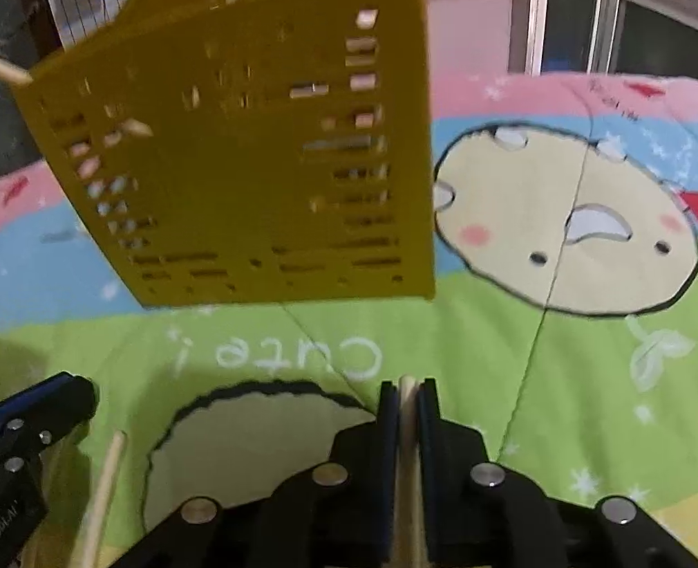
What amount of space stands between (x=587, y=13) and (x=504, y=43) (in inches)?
13.05

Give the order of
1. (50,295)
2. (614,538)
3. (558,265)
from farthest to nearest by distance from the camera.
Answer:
1. (50,295)
2. (558,265)
3. (614,538)

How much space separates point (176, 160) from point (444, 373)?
0.403 feet

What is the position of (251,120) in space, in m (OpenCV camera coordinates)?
(-0.031, -0.050, 0.123)

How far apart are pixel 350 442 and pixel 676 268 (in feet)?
0.544

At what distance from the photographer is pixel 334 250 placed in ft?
0.538

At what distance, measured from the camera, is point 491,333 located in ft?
0.518

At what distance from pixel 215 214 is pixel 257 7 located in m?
0.079

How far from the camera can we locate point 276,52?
0.347 feet

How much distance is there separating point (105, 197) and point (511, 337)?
0.560 feet

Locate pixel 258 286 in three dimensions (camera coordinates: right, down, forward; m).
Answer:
(-0.039, 0.001, 0.183)

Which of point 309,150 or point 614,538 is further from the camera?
point 309,150

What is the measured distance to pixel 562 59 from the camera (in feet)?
3.707

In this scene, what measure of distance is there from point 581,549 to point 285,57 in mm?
136

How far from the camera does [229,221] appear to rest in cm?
15.6

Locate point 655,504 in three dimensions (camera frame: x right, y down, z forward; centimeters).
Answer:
(9.7, 7.3, 9.8)

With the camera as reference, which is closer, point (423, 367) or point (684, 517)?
point (684, 517)

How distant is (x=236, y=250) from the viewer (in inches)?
6.60

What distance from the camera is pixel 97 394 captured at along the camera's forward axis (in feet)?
0.550

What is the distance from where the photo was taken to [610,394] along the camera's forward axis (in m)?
0.127

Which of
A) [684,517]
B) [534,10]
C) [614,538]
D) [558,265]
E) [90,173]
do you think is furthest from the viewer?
[534,10]

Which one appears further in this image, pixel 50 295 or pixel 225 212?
pixel 50 295

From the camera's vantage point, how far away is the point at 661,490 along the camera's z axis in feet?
0.328
